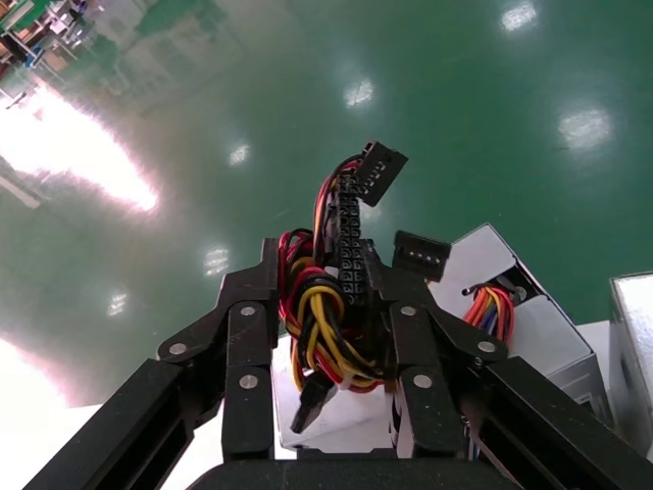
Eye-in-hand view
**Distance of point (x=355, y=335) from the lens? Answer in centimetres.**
12.7

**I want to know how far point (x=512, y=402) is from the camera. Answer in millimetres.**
86

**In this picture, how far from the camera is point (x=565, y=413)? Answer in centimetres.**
8.0

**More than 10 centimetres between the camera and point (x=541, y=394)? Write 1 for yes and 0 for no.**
0

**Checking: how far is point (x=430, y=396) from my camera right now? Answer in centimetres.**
8.3

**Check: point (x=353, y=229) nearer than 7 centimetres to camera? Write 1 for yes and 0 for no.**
0

